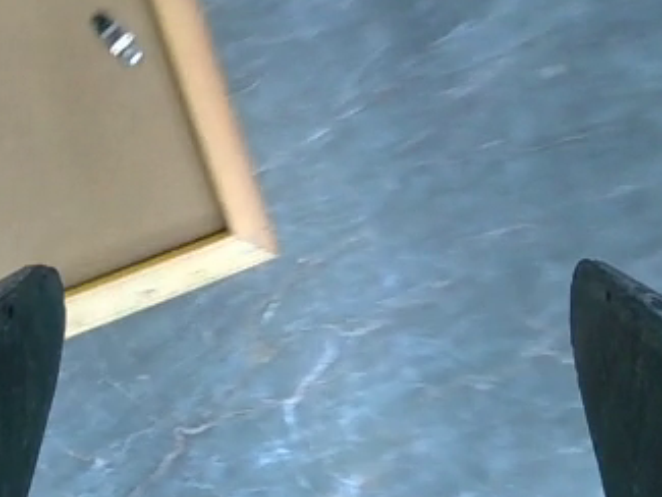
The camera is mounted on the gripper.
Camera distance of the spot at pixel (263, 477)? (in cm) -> 39.5 cm
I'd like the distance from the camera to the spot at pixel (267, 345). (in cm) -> 38.5 cm
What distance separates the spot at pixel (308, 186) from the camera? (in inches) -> 14.9 in
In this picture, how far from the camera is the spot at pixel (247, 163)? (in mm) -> 362 mm
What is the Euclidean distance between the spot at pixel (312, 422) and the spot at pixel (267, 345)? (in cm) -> 4.2 cm
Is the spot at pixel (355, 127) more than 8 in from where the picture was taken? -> Yes
